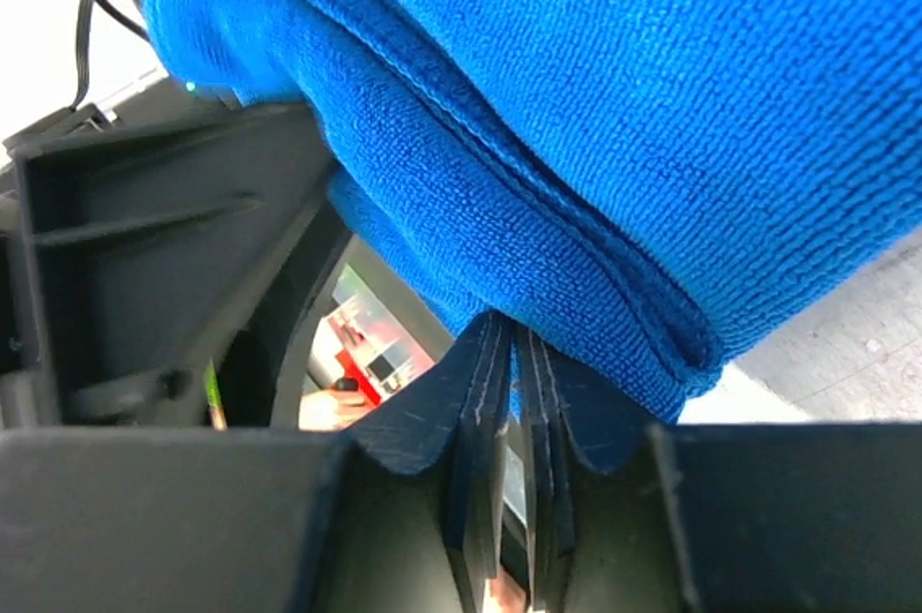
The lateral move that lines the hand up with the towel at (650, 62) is 2.1 cm right.
